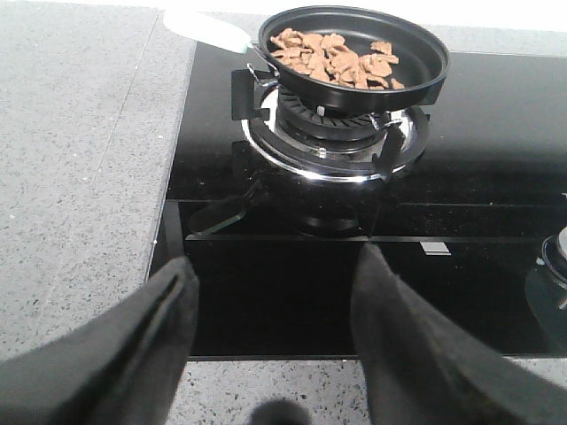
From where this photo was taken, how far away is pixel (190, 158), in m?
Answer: approx. 0.387 m
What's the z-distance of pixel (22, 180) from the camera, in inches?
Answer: approx. 14.0 in
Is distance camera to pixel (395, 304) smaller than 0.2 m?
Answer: yes
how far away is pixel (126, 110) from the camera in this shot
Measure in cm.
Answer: approx. 43.7 cm
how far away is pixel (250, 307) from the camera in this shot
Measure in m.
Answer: approx. 0.283 m
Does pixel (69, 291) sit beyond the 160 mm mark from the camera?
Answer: yes
